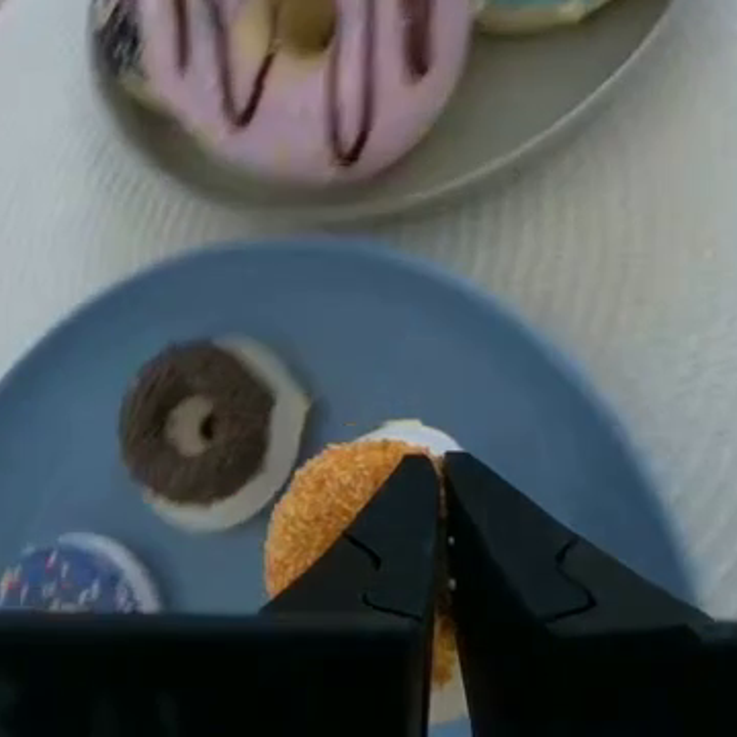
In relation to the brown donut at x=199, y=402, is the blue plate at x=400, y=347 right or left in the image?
Right.
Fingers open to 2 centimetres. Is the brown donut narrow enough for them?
Nope.
